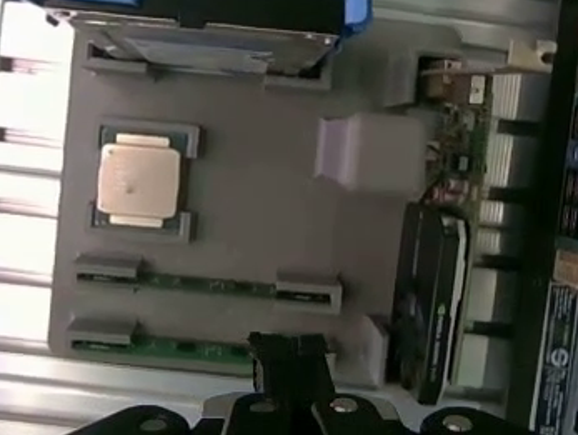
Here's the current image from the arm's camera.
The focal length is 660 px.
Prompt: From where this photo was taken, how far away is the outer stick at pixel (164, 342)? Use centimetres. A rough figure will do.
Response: roughly 37 centimetres

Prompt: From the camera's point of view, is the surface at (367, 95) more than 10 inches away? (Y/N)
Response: Y

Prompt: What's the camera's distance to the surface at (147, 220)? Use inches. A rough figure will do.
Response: roughly 14 inches

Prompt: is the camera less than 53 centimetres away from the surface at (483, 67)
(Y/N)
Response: Y

